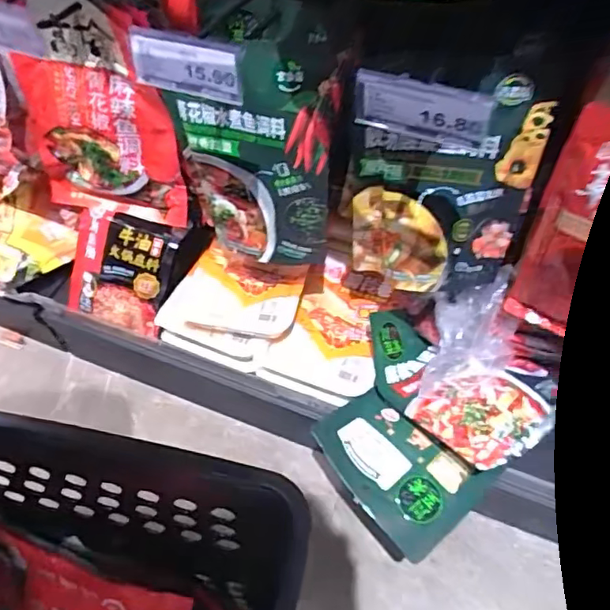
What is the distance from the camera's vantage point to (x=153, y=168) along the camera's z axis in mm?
759

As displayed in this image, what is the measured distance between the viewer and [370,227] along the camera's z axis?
65.1 cm

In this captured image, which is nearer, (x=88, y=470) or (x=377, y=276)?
(x=88, y=470)

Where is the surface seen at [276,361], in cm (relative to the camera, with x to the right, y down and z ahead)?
(-3.7, 7.4, 74.5)

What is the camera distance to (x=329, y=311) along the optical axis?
0.794 metres

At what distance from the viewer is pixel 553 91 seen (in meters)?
0.566

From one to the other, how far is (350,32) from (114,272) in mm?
459

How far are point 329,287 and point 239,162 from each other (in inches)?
10.15

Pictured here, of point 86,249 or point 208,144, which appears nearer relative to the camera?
point 208,144

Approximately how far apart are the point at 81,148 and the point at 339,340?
41.8 centimetres

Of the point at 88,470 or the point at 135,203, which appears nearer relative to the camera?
the point at 88,470

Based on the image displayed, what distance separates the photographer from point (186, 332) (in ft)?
2.510

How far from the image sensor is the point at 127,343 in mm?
850

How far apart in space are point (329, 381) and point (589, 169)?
0.382 meters

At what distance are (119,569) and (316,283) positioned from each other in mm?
455

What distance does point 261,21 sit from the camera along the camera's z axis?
2.027 feet

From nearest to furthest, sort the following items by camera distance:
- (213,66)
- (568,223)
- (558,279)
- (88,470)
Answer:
(88,470), (213,66), (568,223), (558,279)

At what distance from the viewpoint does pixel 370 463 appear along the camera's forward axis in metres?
0.669

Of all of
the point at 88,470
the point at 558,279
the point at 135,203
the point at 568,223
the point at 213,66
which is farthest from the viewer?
the point at 135,203

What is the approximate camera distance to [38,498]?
0.454m

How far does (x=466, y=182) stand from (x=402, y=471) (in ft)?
1.085

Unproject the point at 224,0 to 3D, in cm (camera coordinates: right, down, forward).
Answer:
(-8.8, -33.1, 61.8)

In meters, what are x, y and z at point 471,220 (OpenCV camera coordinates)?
(0.178, -0.091, 0.610)
